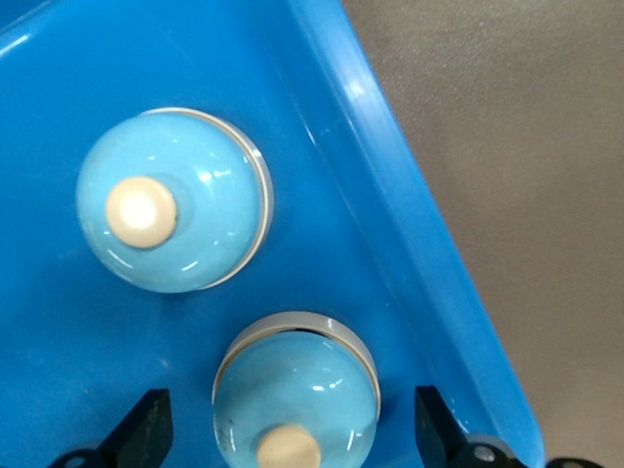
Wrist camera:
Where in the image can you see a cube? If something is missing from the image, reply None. None
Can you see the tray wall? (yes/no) Yes.
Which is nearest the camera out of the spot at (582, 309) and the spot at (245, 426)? The spot at (245, 426).
